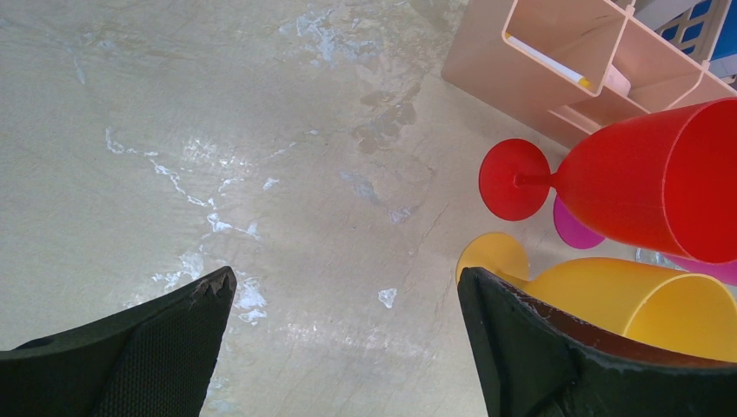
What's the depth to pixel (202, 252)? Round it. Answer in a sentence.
Pixel (202, 252) has a depth from the camera of 27 cm.
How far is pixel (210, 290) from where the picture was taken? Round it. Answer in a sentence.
The scene depth at pixel (210, 290) is 12 cm.
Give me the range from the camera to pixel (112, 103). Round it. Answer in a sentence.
From where the picture was taken, pixel (112, 103) is about 25 cm away.
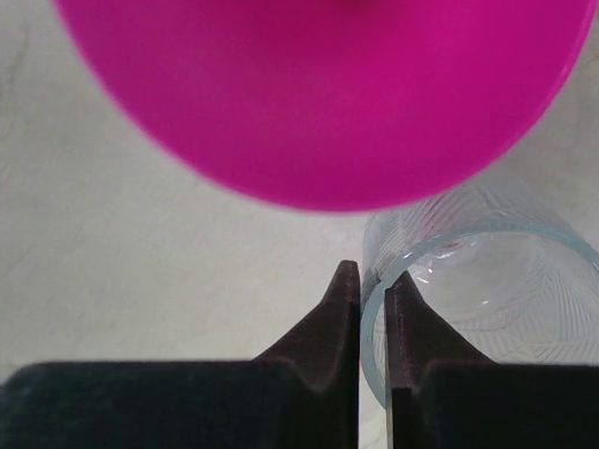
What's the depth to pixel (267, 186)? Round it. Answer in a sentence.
Pixel (267, 186) has a depth from the camera of 9 cm.
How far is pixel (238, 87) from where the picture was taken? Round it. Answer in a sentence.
The scene depth at pixel (238, 87) is 10 cm.
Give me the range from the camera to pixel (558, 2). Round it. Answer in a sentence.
From where the picture was taken, pixel (558, 2) is about 7 cm away.
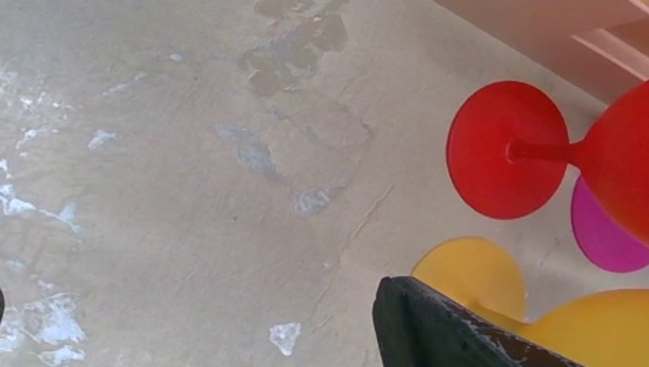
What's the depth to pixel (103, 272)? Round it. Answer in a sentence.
Pixel (103, 272) has a depth from the camera of 28 cm.
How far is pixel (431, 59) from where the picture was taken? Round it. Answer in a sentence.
The scene depth at pixel (431, 59) is 33 cm.
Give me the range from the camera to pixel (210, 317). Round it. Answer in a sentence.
From where the picture was taken, pixel (210, 317) is about 30 cm away.
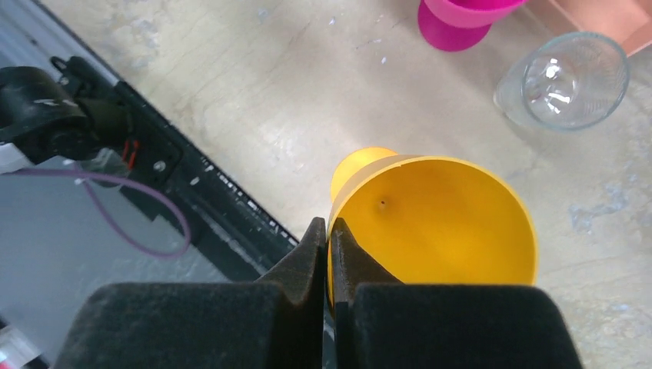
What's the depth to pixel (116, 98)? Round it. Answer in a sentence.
Pixel (116, 98) has a depth from the camera of 44 cm.
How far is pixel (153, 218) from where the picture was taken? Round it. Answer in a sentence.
The scene depth at pixel (153, 218) is 47 cm.
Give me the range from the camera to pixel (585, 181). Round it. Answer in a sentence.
From where the picture was taken, pixel (585, 181) is about 34 cm away.
